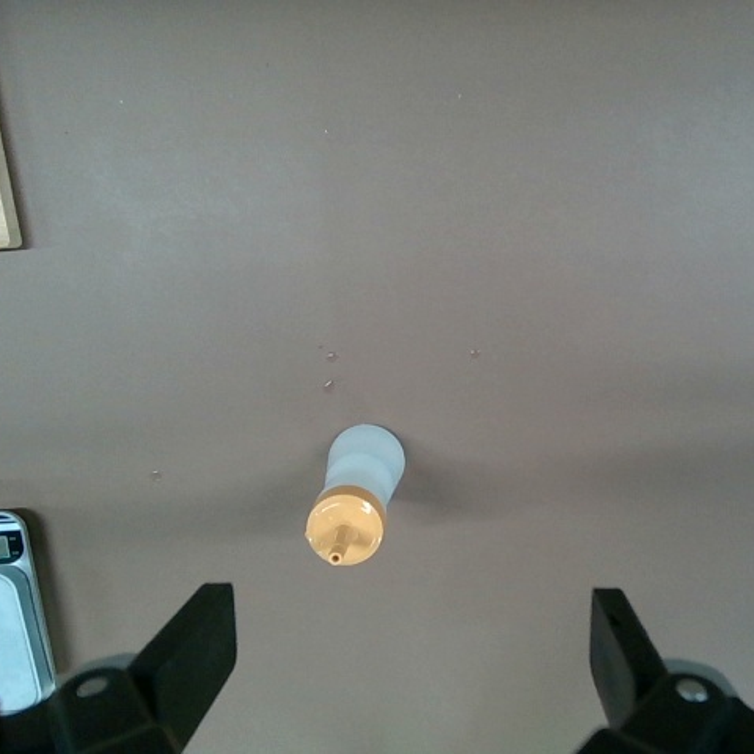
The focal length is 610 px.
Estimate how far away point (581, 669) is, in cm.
61.9
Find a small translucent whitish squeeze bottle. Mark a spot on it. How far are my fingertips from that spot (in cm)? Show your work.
Where the fingertips would meet: at (417, 600), depth: about 16.4 cm
Small translucent whitish squeeze bottle: at (365, 472), depth: about 46.5 cm
Ahead = object depth - fingertip depth = 46.5 - 16.4 = 30.1 cm
Right of the fingertips: about -6.0 cm
Down from the fingertips: about 1.1 cm
Total distance = sqrt(ahead^2 + right^2 + down^2) = sqrt(30.1^2 + (-6.0)^2 + 1.1^2) = 30.7 cm
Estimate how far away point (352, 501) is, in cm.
41.2
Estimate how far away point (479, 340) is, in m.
0.555
